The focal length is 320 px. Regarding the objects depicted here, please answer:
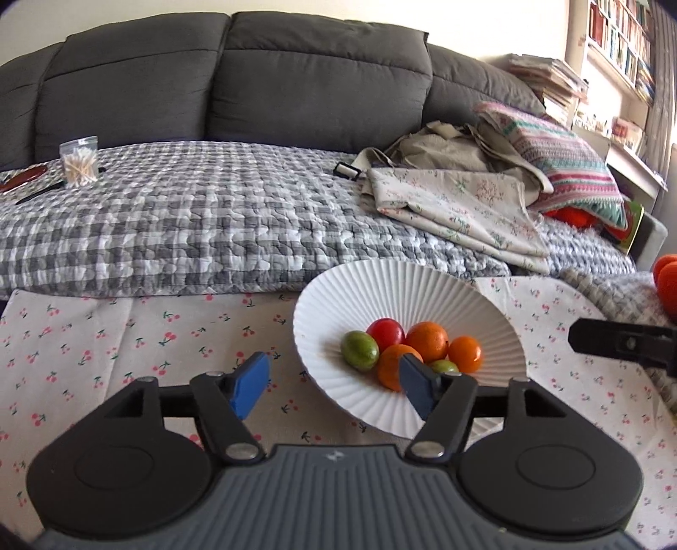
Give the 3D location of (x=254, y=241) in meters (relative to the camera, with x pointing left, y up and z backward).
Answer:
(0.086, 0.046, -0.331)

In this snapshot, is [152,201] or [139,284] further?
[152,201]

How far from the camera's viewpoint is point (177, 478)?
48 millimetres

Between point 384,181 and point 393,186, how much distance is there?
0.076 feet

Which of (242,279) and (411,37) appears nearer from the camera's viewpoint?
(242,279)

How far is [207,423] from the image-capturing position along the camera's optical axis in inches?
2.73

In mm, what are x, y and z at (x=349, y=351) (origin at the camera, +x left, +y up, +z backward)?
(-12, -52, -240)

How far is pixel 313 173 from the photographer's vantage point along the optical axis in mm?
552

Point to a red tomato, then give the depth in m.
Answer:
(385, 332), 0.259 m

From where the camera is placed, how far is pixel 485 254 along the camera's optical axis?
1.353 ft

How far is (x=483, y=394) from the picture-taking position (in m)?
0.086

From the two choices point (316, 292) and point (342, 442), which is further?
point (316, 292)

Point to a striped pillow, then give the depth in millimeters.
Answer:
(567, 157), 529 millimeters

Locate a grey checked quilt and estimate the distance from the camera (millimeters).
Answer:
(191, 220), 324 millimeters

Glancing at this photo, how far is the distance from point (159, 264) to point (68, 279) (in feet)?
0.396

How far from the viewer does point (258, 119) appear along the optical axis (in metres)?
0.683

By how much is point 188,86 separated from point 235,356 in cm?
73.5

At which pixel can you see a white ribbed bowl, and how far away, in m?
(423, 292), 0.331 m

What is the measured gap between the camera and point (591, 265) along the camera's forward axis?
0.492m

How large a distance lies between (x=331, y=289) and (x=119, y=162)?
1.789 feet

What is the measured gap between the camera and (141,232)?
11.80 inches

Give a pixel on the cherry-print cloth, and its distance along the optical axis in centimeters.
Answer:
[127,339], 24.8 centimeters
